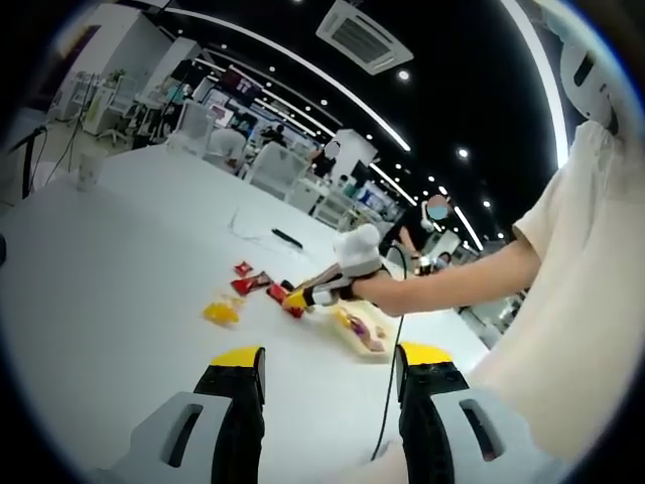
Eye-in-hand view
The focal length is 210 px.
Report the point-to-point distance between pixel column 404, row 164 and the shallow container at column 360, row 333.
about 5.39 meters

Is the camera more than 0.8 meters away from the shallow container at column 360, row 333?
no

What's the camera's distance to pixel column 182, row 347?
about 0.20 meters

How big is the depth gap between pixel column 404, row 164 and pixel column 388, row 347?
about 4.46 meters

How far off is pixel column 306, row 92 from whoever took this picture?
about 4.42 meters

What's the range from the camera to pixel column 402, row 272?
about 1.51 meters

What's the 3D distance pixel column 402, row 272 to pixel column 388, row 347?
about 1.12 meters

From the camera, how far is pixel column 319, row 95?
about 4.53 meters

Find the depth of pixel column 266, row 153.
about 1.77 meters

